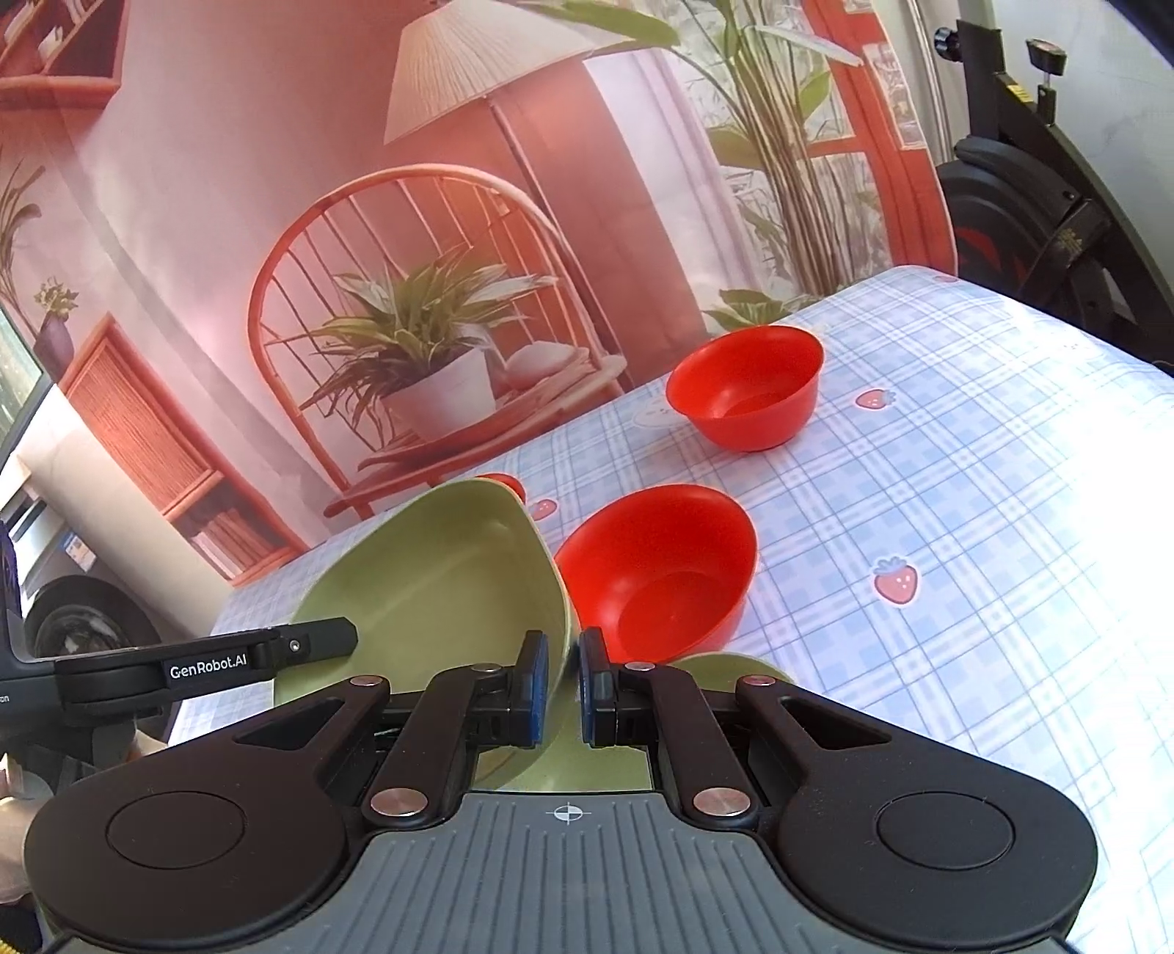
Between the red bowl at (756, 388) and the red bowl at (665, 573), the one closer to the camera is the red bowl at (665, 573).
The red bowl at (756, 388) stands 5.0 centimeters high.
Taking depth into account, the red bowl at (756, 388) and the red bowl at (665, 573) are 17.8 centimeters apart.
